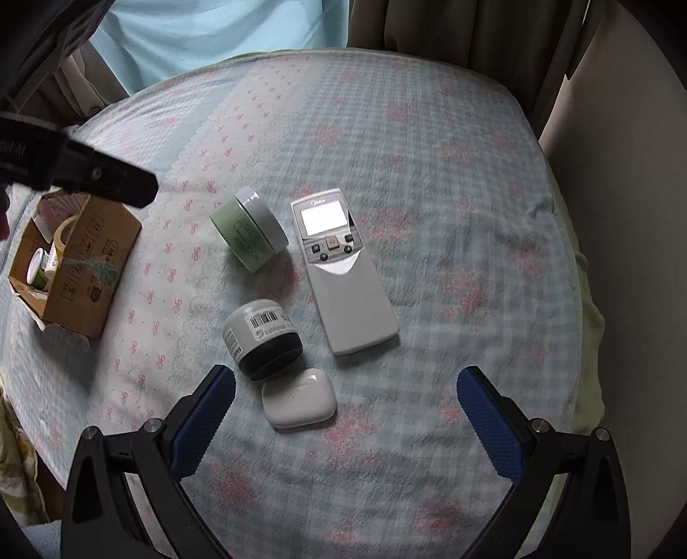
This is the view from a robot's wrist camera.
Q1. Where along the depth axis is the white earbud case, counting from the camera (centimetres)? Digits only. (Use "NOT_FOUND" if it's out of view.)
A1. 19.0

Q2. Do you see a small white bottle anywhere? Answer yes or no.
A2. Yes

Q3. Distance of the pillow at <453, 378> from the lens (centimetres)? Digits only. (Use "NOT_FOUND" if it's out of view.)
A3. NOT_FOUND

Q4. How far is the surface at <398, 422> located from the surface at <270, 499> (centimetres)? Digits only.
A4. 13.3

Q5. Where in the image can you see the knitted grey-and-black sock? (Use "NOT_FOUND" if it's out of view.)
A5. NOT_FOUND

